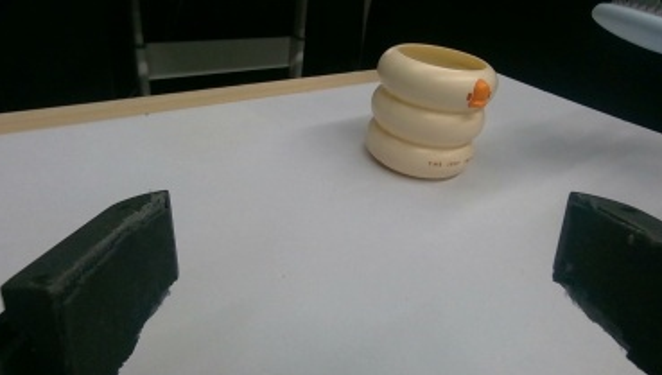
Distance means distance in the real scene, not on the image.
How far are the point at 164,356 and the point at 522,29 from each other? Around 1.330 meters
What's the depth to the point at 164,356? Around 0.184 meters
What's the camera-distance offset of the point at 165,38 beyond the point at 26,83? Around 0.386 meters
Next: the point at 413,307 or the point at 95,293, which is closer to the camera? The point at 95,293
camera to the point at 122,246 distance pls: Around 0.069 meters
